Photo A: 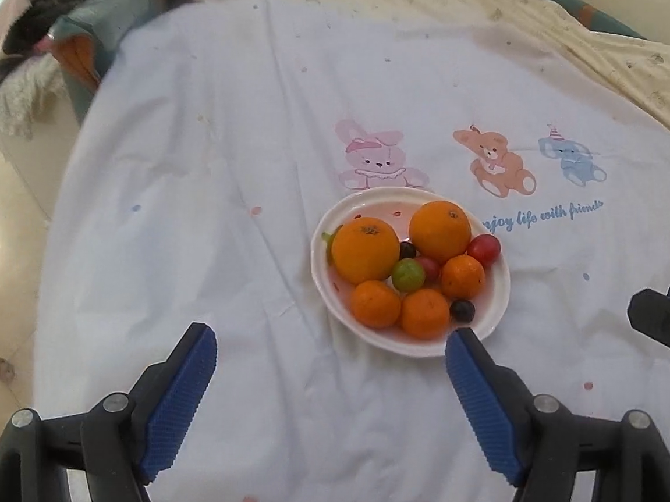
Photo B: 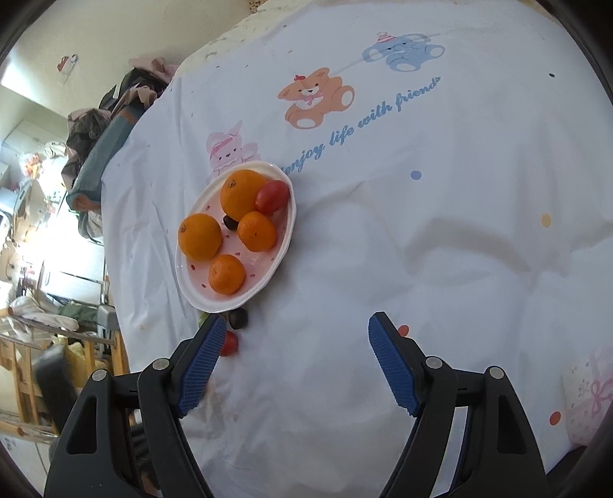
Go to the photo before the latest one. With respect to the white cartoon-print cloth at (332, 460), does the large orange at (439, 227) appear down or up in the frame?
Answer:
Up.
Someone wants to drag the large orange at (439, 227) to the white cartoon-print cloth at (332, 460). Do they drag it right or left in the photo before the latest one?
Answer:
Left.
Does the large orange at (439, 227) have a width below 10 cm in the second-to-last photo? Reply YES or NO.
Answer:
YES.
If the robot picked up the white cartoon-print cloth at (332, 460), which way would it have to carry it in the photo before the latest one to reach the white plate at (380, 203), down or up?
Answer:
Up.
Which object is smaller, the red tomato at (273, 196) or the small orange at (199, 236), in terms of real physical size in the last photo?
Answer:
The red tomato.
